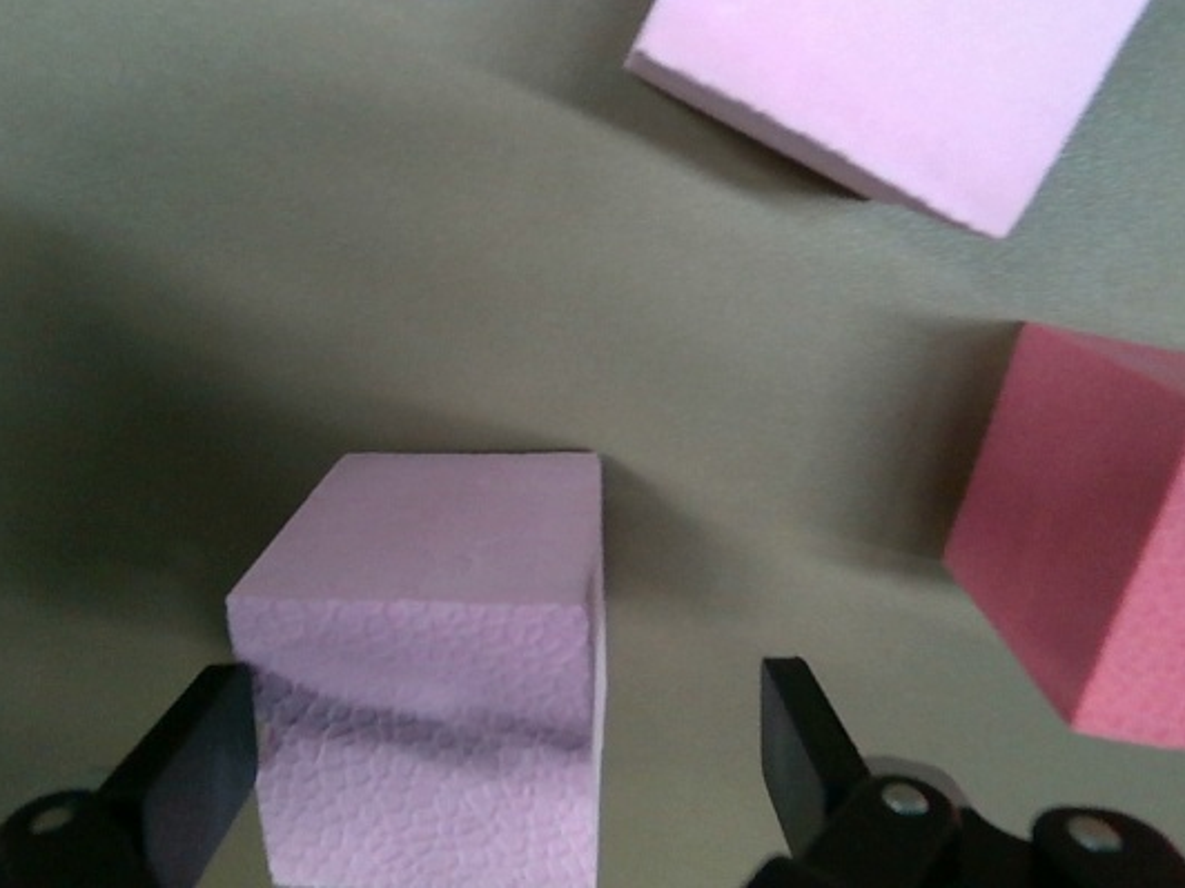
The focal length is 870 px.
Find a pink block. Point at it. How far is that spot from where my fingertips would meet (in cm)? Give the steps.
Where the fingertips would meet: at (509, 671), depth ≈ 16.4 cm
Pink block: at (439, 664), depth ≈ 13.4 cm
Forward = object depth − fingertip depth = 13.4 − 16.4 = -3.0 cm
Right of the fingertips ≈ -0.9 cm
Down from the fingertips ≈ -1.2 cm
Distance = √(forward² + right² + down²) = √((-3.0)² + (-0.9)² + (-1.2)²) = 3.4 cm
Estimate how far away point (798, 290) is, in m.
0.182
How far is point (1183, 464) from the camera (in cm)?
12.9
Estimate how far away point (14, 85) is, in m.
0.176
